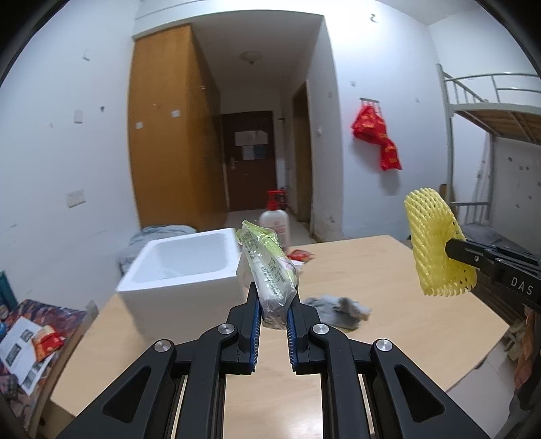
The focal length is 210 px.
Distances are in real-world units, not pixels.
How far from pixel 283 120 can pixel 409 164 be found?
8.898ft

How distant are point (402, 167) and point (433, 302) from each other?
1790mm

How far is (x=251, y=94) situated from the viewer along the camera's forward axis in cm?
349.9

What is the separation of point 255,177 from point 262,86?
6.418 ft

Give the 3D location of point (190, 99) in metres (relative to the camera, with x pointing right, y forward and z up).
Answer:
(-0.730, 1.485, 1.223)

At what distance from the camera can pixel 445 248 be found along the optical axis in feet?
0.45

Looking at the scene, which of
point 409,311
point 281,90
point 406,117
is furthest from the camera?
point 281,90

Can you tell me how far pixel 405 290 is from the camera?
0.40m

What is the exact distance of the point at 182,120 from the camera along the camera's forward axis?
1.42 meters

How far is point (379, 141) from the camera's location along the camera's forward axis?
4.831 feet

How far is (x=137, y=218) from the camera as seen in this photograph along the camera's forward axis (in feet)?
5.32

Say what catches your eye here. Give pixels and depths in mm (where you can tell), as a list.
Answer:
- yellow foam net (436, 243)
- bench (389, 270): 497 mm
- crumpled grey cloth (340, 306): 341 mm
- green-and-clear packet (269, 274)
- red wrapper (301, 256): 566 mm
- pump bottle (276, 221): 569 mm

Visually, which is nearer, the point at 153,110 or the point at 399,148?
the point at 153,110

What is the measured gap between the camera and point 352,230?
182.1 cm

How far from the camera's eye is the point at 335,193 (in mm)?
1872

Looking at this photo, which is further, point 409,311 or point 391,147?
point 391,147

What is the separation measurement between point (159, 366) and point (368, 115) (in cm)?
189.5

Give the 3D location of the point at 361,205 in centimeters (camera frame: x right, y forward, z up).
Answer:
(81.4, 174.5, 26.8)
